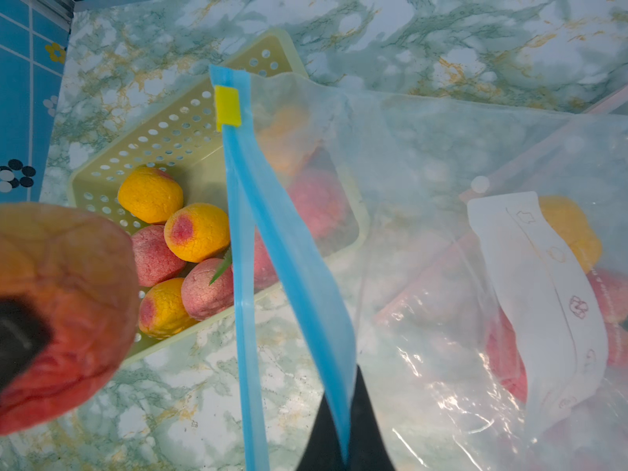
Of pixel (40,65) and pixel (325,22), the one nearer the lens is pixel (325,22).
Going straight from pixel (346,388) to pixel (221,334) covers 29.1 cm.
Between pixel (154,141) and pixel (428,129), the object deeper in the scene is pixel (154,141).
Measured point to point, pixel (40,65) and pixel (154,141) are 38.1 cm apart.
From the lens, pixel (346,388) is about 7.3 cm away.
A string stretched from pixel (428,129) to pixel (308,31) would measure 19.6 cm.
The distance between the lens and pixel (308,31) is 33.3 cm.
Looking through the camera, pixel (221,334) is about 32.9 cm away.
